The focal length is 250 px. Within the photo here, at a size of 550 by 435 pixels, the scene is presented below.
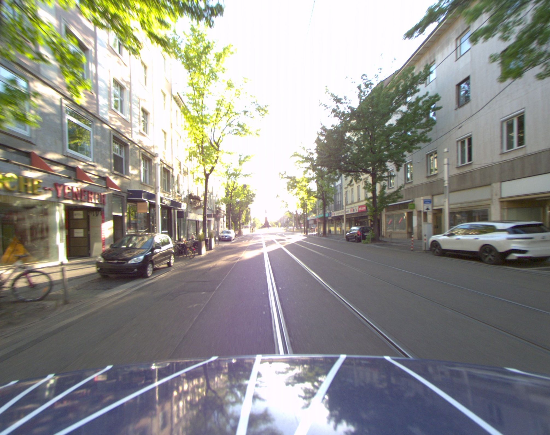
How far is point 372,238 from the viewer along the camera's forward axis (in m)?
22.6

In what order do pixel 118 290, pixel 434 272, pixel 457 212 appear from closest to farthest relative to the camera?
pixel 118 290 < pixel 434 272 < pixel 457 212

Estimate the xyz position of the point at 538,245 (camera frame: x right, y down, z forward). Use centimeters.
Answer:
(916, 101, 931)

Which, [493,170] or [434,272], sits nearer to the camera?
[434,272]

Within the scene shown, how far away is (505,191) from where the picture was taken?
50.6ft

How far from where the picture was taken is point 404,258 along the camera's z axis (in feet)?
42.5

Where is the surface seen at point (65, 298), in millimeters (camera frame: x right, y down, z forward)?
(-5252, 2025, 5761)

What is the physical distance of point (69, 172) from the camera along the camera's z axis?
1111 centimetres

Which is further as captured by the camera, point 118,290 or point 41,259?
point 41,259

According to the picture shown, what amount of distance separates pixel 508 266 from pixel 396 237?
17.1 m

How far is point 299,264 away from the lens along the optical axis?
1112 centimetres

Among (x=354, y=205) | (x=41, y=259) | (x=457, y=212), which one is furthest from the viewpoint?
(x=354, y=205)

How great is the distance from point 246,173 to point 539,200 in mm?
32125

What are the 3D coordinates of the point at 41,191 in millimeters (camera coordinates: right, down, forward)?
(-9435, -1051, 9486)

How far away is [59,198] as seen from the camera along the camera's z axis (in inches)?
408

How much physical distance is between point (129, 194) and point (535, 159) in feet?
75.7

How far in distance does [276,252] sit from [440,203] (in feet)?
45.9

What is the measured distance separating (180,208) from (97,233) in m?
10.7

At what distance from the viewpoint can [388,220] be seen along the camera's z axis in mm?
29033

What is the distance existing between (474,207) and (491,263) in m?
8.96

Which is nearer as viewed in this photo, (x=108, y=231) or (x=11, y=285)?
(x=11, y=285)

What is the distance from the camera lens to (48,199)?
9.81 m

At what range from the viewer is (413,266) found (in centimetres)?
1019
